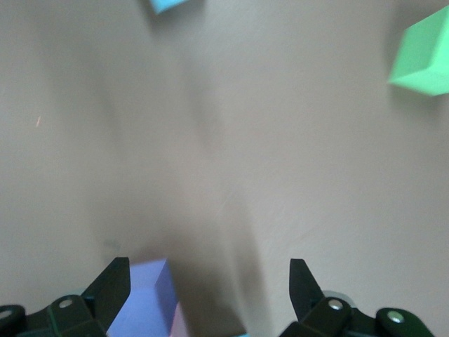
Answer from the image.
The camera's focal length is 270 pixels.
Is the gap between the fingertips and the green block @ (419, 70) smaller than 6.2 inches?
no
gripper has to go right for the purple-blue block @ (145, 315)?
no
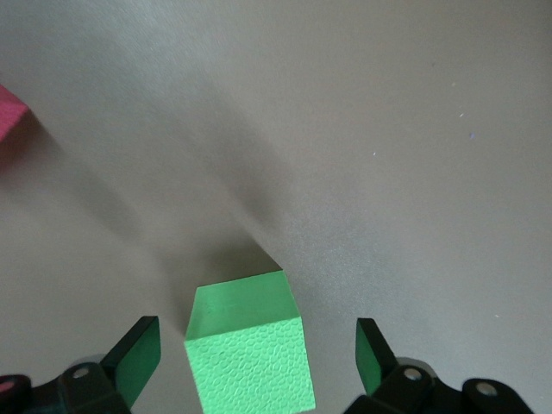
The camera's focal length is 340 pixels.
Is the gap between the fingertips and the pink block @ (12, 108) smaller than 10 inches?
yes
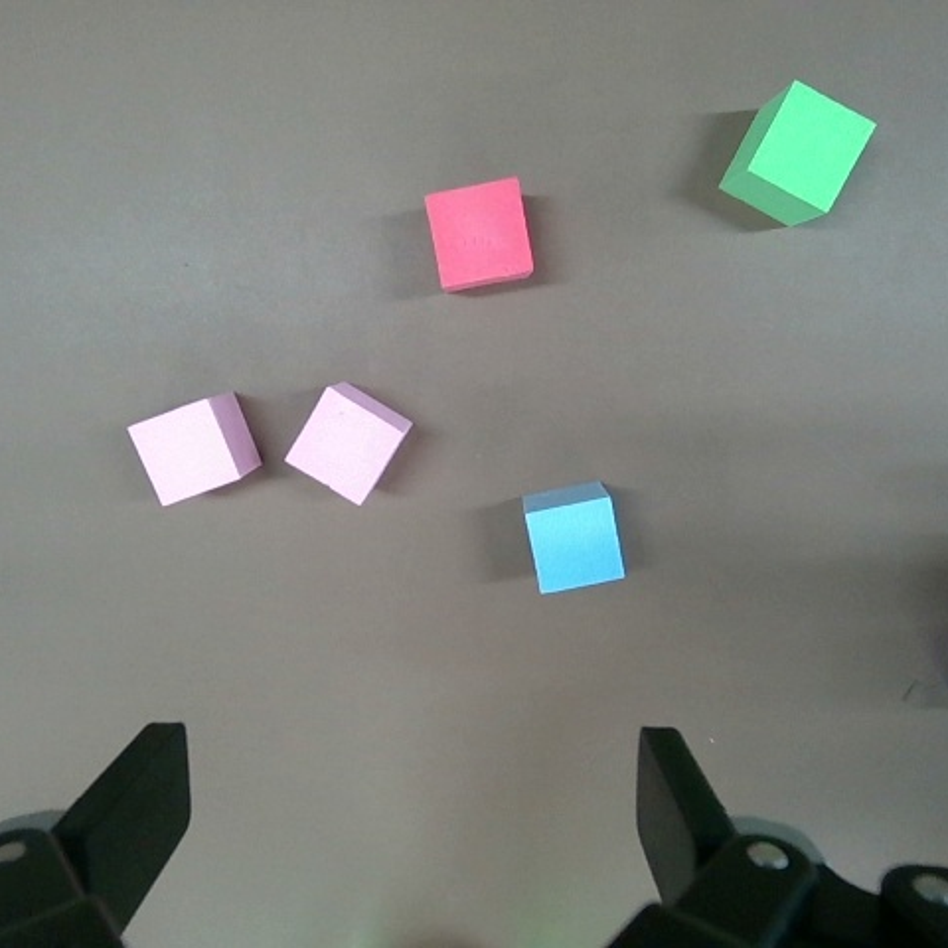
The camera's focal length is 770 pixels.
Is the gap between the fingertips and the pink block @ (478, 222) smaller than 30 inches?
yes
